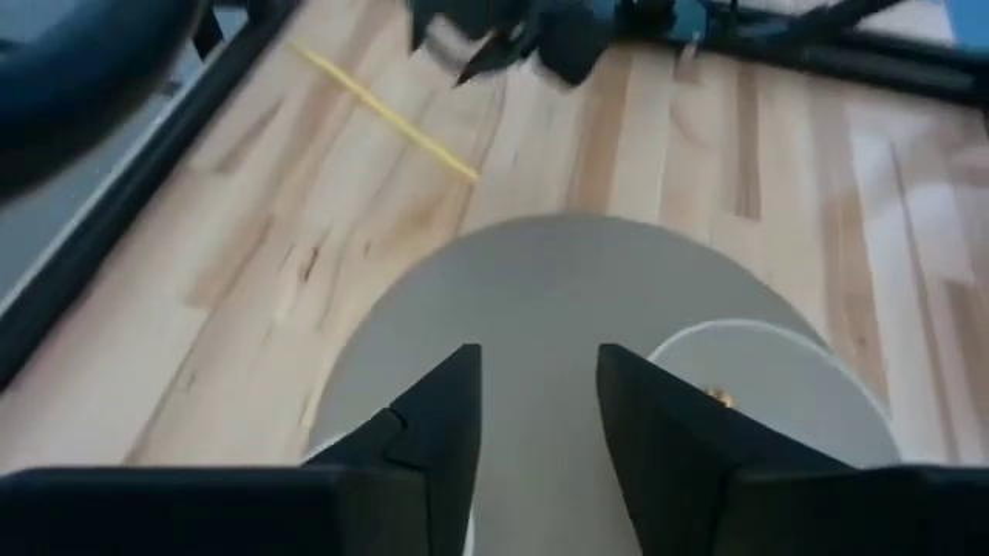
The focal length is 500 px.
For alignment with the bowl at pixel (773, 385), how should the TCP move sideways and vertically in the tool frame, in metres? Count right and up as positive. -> (0.157, -0.106)
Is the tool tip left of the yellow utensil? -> no
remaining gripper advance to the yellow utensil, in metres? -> 0.395
